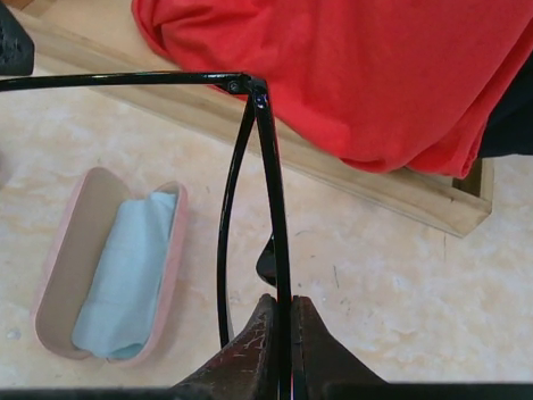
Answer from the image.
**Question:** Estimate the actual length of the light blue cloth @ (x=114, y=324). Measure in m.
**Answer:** 0.141 m

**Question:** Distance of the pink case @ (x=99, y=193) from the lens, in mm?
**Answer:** 372 mm

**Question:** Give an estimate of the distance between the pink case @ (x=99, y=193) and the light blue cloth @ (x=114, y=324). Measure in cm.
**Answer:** 11.1 cm

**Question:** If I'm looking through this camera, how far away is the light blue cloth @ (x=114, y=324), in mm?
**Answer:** 342 mm

